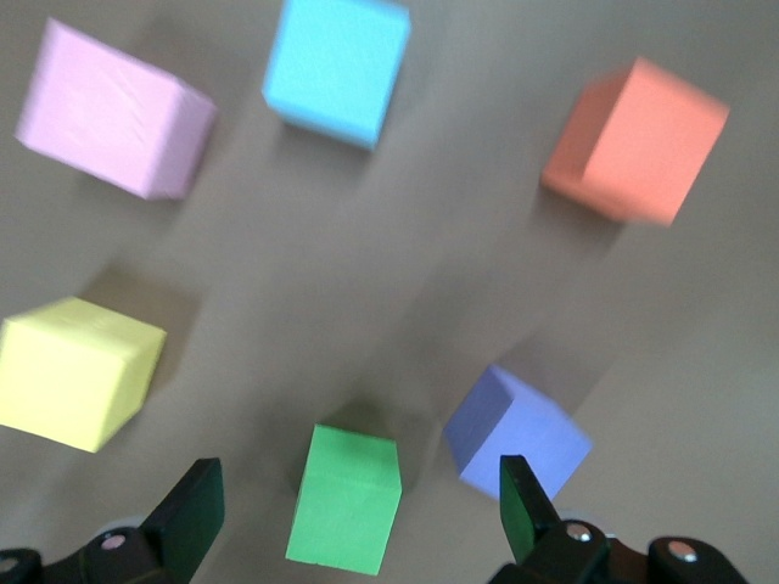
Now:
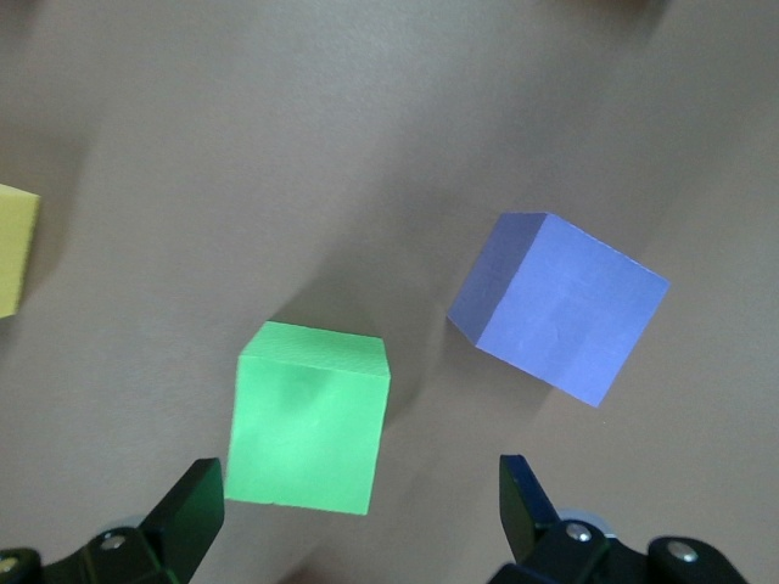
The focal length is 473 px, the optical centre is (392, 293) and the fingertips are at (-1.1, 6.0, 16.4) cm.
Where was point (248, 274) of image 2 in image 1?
[306, 391]
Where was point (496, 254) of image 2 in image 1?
[481, 402]
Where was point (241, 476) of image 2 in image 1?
[298, 545]
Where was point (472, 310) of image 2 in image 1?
[461, 441]
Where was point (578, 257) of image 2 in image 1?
[533, 423]
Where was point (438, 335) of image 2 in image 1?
[436, 442]
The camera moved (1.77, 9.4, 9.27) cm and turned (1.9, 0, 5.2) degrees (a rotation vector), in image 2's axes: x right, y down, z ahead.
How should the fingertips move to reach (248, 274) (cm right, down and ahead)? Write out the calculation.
In image 1: (306, 391)
Lens distortion: small
Corrected for the turn = (306, 391) rotated by (-1.9, 0, -5.2) degrees = (315, 415)
Shift in y = 415 - 274 = 141 px
Pixels from centre = 415 - 293 = 122 px
Depth = (focal length × move down - pixels from centre × move ahead) / shift = (473 × 9.4 - 122 × 9.27) / 141 = (4446.2 - 1130.94) / 141 = 3315.26 / 141 = 23.5 cm
Right of the camera = (x - centre x) × depth / focal length = (248 - 392) × 23.5 / 473 = -7.2 cm
Down from the camera = (y - centre y) × depth / focal length = (274 - 293) × 23.5 / 473 = -0.9 cm
Offset = (right, down, depth) - fingertips = (-7.2, -0.9, 23.5) - (-1.1, 6.0, 16.4) = (-6.1, -6.9, 7.1) cm
Between the fingers? no
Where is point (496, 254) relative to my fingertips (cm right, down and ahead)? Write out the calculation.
In image 1: (481, 402)
Lens distortion: small
Corrected for the turn = (481, 402) rotated by (-1.9, 0, -5.2) degrees = (492, 410)
Shift in y = 410 - 254 = 156 px
Pixels from centre = 410 - 293 = 117 px
Depth = (focal length × move down - pixels from centre × move ahead) / shift = (473 × 9.4 - 117 × 9.27) / 156 = (4446.2 - 1084.59) / 156 = 3361.61 / 156 = 21.5 cm
Right of the camera = (x - centre x) × depth / focal length = (496 - 392) × 21.5 / 473 = 4.7 cm
Down from the camera = (y - centre y) × depth / focal length = (254 - 293) × 21.5 / 473 = -1.8 cm
Offset = (right, down, depth) - fingertips = (4.7, -1.8, 21.5) - (-1.1, 6.0, 16.4) = (5.8, -7.8, 5.1) cm
Between the fingers? no
